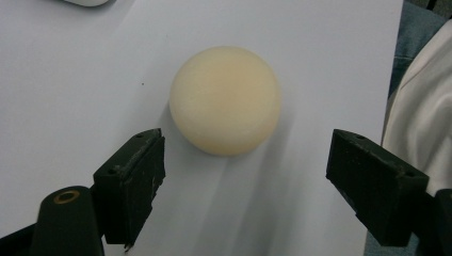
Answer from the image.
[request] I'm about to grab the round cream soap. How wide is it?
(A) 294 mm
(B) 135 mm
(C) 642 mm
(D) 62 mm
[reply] (D)
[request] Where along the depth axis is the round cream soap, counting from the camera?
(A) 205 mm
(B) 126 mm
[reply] (B)
